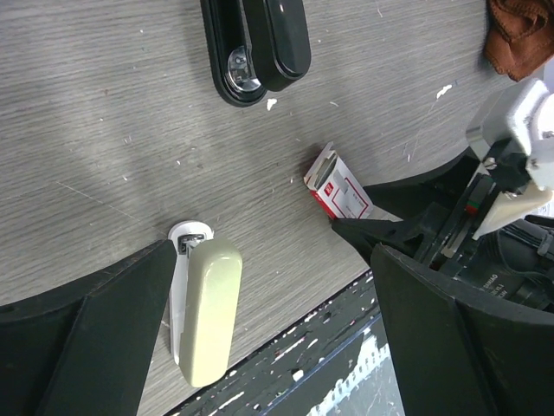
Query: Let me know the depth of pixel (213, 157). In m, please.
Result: Around 0.235 m.
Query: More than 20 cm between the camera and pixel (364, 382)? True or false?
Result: True
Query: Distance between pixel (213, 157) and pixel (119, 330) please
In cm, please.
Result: ~15.6 cm
